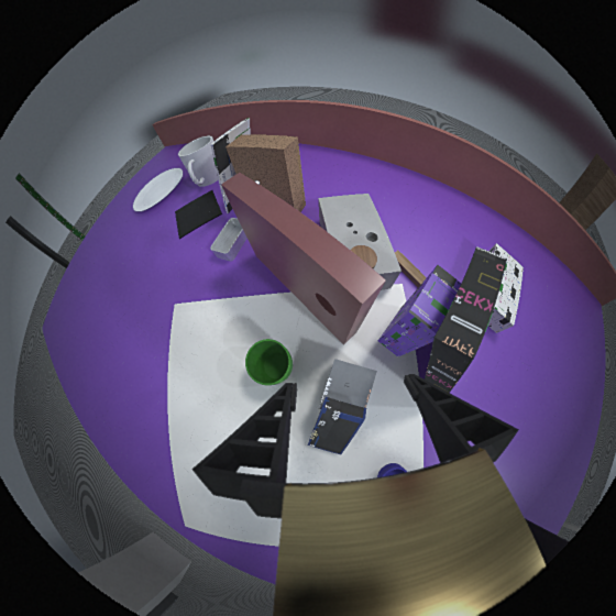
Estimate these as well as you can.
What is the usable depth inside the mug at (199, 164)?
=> 0.101 m
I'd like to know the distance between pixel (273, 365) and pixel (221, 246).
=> 0.237 m
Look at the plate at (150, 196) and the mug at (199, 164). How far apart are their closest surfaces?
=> 0.054 m
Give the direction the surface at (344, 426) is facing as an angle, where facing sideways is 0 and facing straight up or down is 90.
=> 45 deg
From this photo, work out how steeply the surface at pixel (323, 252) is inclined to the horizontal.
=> 0 deg
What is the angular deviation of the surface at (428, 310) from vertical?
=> 90 deg
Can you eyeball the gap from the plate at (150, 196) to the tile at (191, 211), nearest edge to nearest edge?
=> 0.086 m
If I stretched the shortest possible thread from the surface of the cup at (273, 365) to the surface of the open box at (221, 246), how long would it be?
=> 0.172 m
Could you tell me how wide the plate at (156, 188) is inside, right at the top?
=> 0.180 m
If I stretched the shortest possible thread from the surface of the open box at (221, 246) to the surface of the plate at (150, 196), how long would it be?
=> 0.281 m
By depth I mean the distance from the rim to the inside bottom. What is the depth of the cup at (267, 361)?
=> 0.052 m
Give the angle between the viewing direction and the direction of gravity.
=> 20 deg
